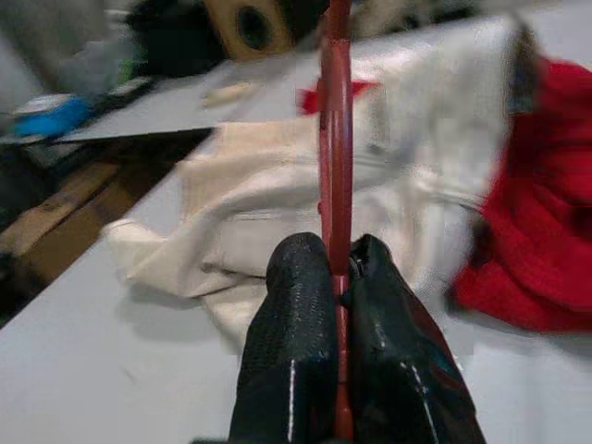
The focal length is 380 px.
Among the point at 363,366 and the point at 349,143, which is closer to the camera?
the point at 363,366

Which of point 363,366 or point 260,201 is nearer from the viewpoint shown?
point 363,366

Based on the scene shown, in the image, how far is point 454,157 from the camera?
28.4 centimetres

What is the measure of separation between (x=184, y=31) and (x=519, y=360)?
39.66 inches

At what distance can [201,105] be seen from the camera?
0.821 meters

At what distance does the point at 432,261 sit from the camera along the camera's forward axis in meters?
0.247

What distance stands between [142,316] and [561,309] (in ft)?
1.173

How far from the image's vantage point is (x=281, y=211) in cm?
33.4

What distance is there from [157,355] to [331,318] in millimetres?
322

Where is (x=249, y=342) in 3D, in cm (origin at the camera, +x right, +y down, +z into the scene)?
(-0.9, 2.1, 6.5)

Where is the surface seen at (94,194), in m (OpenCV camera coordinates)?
(-0.601, -0.085, 1.085)

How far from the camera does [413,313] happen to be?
0.214 feet

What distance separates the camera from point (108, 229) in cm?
40.5

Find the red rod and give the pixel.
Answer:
[334,166]

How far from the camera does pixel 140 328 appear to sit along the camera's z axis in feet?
1.217

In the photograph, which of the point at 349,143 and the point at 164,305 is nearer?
the point at 349,143

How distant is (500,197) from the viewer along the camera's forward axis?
0.253m

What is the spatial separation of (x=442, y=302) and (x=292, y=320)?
0.785 feet
